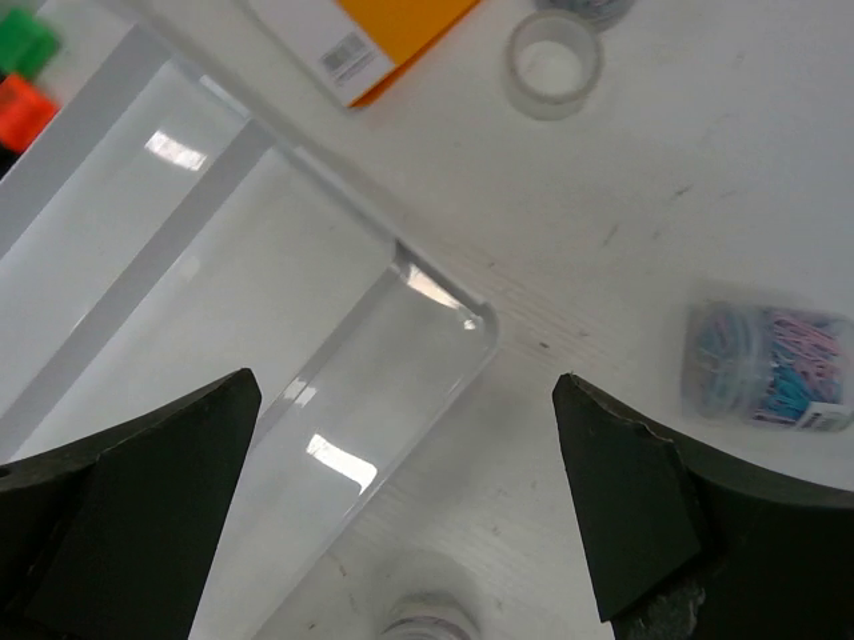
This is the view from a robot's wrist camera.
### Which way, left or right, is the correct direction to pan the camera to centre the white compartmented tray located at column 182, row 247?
left

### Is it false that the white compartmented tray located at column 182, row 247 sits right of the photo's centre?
yes

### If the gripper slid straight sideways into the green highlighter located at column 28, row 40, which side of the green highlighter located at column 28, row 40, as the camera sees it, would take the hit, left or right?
right

